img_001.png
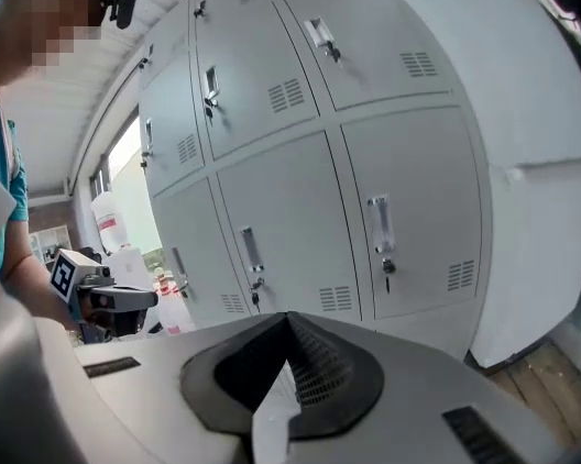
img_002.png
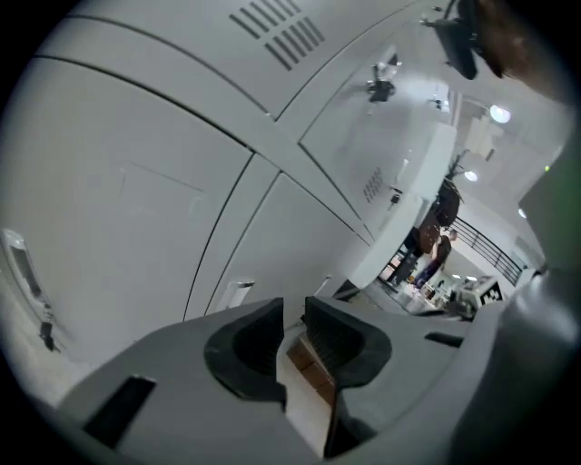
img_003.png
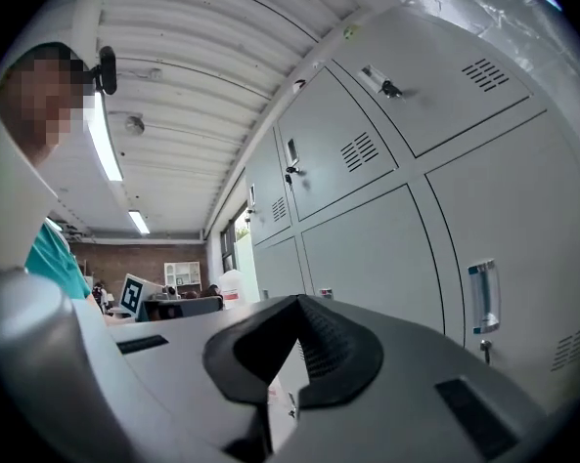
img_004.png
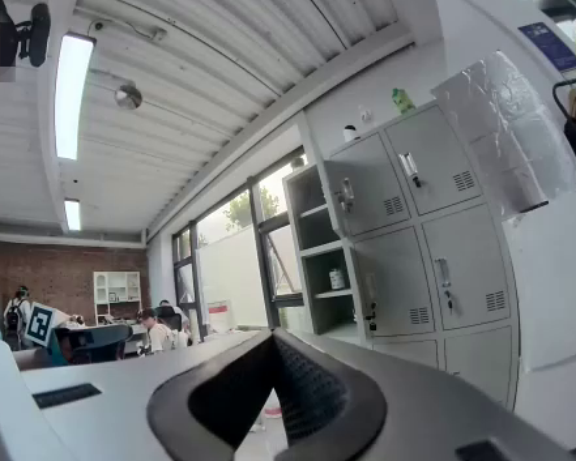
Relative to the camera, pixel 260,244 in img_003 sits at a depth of 22.7 in.
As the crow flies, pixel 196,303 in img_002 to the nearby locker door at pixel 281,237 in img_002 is 5.8 in.
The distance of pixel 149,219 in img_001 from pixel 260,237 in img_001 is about 77.9 in.
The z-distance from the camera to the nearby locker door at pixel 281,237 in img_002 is 7.0 in.
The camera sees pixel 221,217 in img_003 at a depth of 123.6 in.
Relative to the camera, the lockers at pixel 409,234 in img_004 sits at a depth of 28.3 in.
